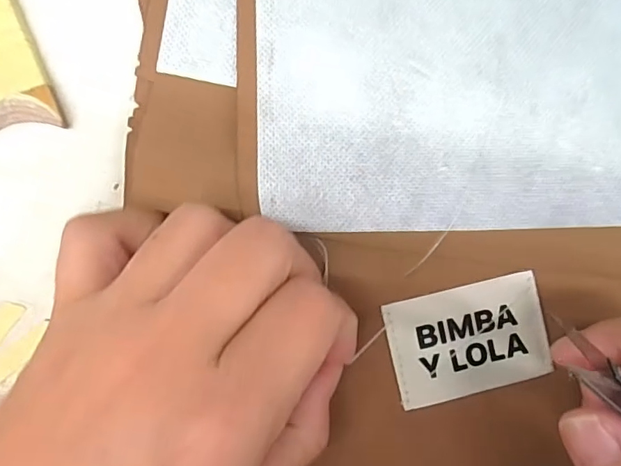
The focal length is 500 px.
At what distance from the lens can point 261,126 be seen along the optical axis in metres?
0.17

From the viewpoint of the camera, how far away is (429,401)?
172mm

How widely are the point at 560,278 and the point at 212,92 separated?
0.14 metres

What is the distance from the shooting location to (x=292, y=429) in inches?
5.91

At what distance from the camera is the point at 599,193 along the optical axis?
0.524 feet

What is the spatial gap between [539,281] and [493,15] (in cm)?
9.7

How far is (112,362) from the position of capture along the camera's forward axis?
0.13 m

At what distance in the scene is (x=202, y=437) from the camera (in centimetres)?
11.7

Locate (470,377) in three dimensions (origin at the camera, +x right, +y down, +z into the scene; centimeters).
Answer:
(5.8, 5.2, 17.0)

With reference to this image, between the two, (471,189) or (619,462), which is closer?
(619,462)

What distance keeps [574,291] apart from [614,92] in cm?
7.4

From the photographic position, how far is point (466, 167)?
16.4 cm

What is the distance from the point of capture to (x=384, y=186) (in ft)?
0.53

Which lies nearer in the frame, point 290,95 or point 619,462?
point 619,462

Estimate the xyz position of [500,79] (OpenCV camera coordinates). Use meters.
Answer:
(0.067, -0.054, 0.170)

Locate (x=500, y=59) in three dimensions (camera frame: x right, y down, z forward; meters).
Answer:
(0.067, -0.061, 0.172)

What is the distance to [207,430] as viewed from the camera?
0.384 feet

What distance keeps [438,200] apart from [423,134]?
24 millimetres

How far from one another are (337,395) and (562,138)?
0.12 meters

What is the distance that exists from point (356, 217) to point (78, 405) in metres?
0.09
